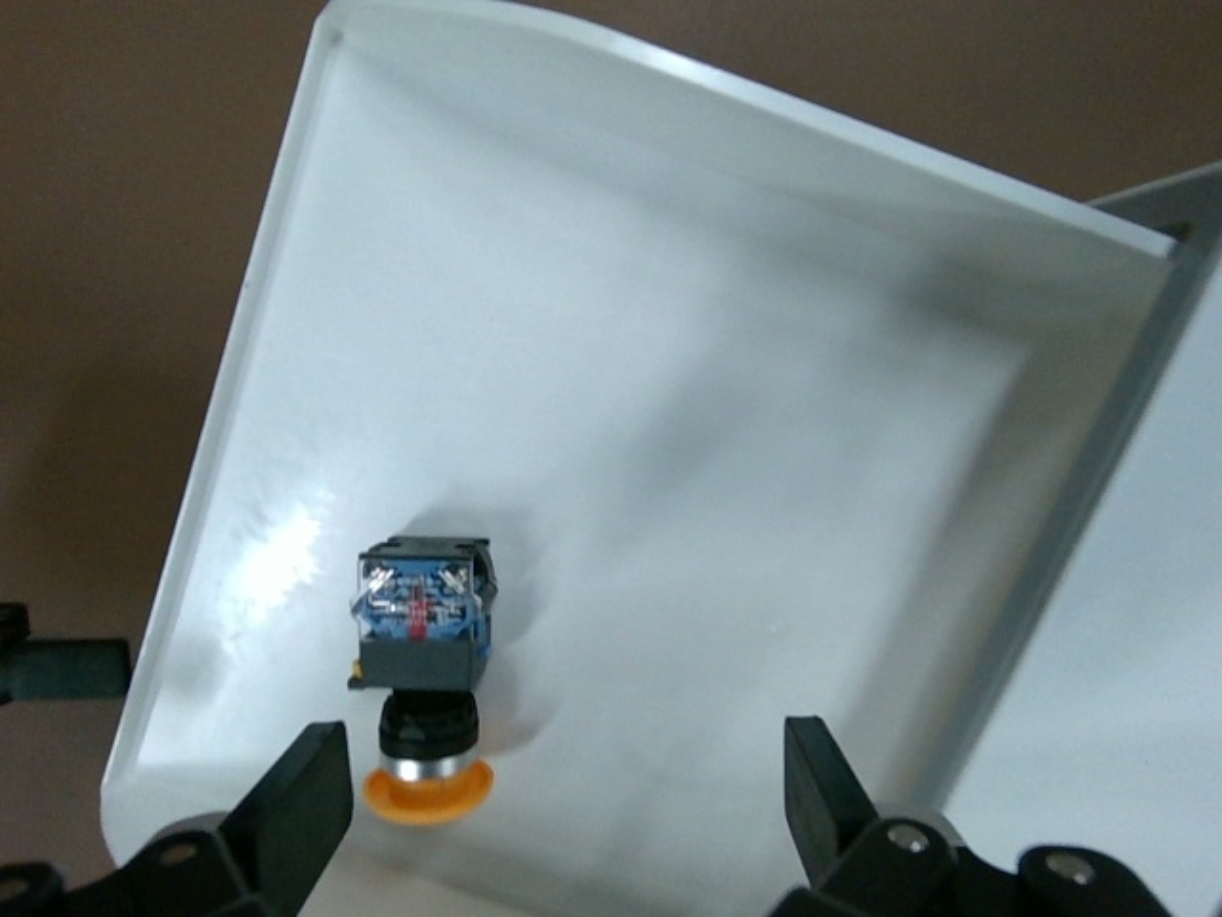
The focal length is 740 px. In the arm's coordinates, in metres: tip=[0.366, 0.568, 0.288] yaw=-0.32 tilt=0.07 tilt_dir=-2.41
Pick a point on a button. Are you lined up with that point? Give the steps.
Button: at (426, 661)
Going straight down, the gripper lands at: (590, 588)
Error right in the picture ≈ -0.047 m
Error up in the picture ≈ -0.009 m
Picture right, in the arm's axes = (cos(yaw), sin(yaw)) = (cos(-0.32), sin(-0.32)) = (0.949, -0.315)
Picture up, in the arm's axes = (-sin(yaw), cos(yaw)) = (0.315, 0.949)
Move = error right × picture right + error up × picture up = -0.047 × (0.949, -0.315) + (-0.009) × (0.315, 0.949) = (-0.047, 0.006) m
Goal = tip + move = (0.366, 0.568) + (-0.047, 0.006) = (0.319, 0.574) m
Distance to move = √((-0.047)² + 0.006²) = 0.047 m
Lined up (within 0.02 m)? 0.047 ≥ 0.02, so no
